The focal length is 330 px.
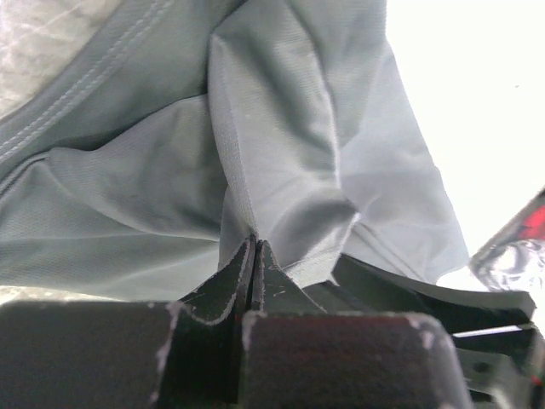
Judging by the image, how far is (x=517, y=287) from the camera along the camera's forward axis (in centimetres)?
60.1

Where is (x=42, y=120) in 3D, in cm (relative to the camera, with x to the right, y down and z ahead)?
(-9.2, -3.5, 13.2)

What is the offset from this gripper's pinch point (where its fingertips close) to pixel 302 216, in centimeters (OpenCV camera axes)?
(2.5, -1.1, 5.6)

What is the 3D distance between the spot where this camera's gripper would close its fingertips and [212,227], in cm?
5.6

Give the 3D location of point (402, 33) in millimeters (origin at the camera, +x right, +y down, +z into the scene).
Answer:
(80, -105, 200)

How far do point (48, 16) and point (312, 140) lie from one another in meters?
0.129

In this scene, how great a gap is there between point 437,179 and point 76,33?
12.35 inches

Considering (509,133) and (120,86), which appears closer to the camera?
(120,86)

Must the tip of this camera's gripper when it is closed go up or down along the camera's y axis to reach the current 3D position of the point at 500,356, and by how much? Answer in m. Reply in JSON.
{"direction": "down", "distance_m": 0.047}

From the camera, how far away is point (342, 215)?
21.0 centimetres

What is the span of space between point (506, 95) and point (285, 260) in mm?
274

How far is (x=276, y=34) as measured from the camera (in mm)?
141

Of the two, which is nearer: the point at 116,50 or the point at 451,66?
the point at 116,50

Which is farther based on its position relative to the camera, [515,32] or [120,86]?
[515,32]

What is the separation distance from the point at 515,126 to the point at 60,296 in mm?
443

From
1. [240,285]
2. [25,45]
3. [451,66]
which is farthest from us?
[451,66]

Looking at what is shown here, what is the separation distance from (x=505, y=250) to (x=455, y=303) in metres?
0.530

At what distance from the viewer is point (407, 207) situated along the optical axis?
0.329 metres

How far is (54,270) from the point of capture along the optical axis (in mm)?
173

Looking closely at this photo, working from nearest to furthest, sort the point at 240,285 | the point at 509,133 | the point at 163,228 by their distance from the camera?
the point at 240,285, the point at 163,228, the point at 509,133

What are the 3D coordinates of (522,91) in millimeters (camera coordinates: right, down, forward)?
(242, -111, 318)

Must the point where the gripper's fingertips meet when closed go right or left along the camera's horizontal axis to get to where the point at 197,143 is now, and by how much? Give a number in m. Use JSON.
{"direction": "left", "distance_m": 0.032}

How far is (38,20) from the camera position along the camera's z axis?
116 mm

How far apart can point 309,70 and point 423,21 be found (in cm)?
10.2

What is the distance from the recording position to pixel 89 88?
13.4cm

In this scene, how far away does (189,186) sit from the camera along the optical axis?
0.183 metres

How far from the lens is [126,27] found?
0.129m
